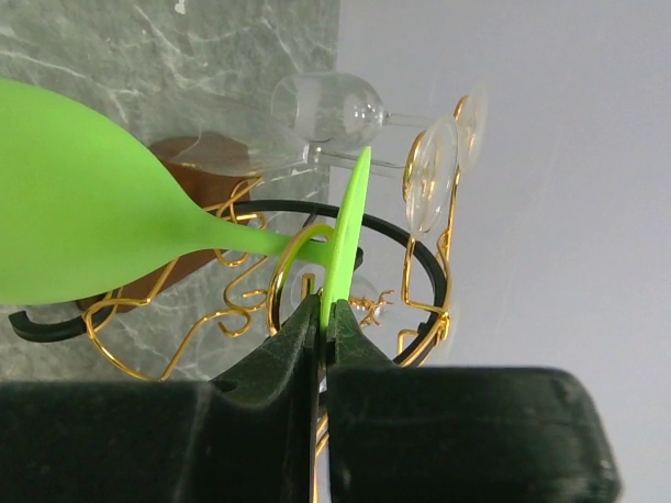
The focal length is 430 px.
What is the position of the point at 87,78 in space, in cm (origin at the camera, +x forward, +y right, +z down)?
(33.3, -19.1, -13.3)

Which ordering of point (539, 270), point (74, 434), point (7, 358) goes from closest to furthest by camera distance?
point (74, 434) → point (7, 358) → point (539, 270)

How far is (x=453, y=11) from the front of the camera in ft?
1.69

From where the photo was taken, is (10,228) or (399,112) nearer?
(10,228)

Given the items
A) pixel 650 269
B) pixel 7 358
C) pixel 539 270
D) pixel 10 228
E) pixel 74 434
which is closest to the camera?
pixel 74 434

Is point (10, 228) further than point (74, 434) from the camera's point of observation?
Yes

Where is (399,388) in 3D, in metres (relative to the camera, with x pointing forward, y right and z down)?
(0.034, 0.005, 0.011)

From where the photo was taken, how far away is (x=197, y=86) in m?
0.42

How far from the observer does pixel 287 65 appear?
52.4cm

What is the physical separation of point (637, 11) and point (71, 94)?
0.53 m

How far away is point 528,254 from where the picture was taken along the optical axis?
1.810 feet

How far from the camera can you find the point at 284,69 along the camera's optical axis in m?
0.52

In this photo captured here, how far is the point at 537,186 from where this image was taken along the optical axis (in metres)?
0.52

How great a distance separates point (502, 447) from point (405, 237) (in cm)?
37.0

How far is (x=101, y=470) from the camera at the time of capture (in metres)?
0.03

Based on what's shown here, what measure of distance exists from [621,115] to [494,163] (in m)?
0.14

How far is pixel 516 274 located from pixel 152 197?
0.52 meters

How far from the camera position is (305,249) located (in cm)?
14.6

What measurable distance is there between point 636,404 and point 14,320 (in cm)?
66.1

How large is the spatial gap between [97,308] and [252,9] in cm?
34.3

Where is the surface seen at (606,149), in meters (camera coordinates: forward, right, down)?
(0.474, 0.304, -0.114)

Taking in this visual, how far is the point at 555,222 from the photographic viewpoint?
1.720 ft

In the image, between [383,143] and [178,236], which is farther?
[383,143]
